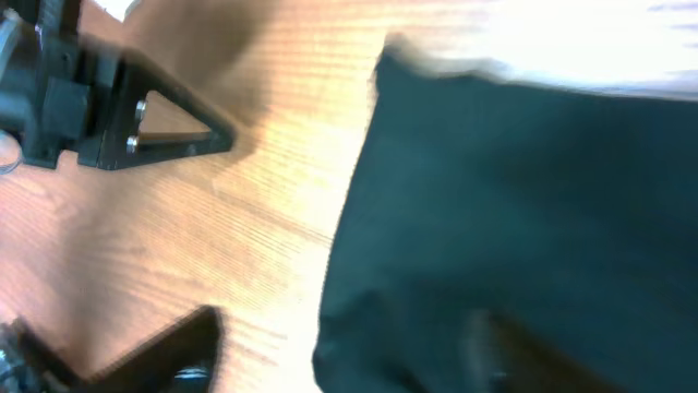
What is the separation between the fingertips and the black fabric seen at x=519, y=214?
5.3 in.
